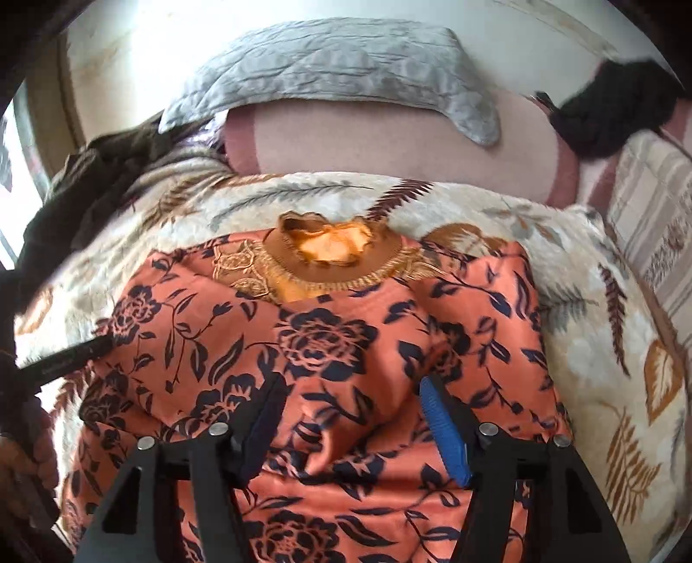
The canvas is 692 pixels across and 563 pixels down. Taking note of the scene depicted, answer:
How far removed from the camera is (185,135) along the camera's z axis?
0.463 metres

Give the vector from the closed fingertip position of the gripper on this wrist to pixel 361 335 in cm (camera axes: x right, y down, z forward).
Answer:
(0.7, -1.3, 7.4)

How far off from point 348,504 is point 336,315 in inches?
5.90

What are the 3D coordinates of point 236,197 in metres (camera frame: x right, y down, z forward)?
(-0.191, -0.180, 0.388)

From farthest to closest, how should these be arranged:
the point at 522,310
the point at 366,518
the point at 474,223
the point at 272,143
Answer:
1. the point at 272,143
2. the point at 474,223
3. the point at 522,310
4. the point at 366,518

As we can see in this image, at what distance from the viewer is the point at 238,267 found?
0.276 metres

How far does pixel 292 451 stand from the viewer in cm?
15.3

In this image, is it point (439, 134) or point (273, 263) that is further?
point (439, 134)

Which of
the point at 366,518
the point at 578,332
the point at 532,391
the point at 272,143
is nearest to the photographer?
the point at 366,518

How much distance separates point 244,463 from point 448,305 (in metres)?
0.216

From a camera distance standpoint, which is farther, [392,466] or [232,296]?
[232,296]

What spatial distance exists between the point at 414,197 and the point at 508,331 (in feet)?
0.854

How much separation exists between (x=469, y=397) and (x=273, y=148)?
513mm

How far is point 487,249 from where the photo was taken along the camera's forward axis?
1.035 ft

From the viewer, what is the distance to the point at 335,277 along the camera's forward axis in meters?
0.266

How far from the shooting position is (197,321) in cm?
21.5

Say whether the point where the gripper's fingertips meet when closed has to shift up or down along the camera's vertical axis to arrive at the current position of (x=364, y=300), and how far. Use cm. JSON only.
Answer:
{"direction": "up", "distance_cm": 4.0}

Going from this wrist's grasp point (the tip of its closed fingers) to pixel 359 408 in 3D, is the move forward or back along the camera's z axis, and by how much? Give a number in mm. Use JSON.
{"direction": "forward", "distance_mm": 31}

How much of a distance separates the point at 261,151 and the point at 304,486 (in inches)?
21.16

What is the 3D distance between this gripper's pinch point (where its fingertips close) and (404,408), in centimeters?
7.2

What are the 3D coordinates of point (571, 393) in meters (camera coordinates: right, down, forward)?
(0.225, 0.090, 0.189)

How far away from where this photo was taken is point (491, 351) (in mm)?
206

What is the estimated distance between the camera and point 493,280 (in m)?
0.230

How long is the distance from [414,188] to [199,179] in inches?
16.25

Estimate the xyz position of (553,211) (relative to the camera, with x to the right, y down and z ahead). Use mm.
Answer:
(421, -195, 408)

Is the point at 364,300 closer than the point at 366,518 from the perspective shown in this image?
No

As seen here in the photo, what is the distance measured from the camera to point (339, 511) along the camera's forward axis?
0.454 feet
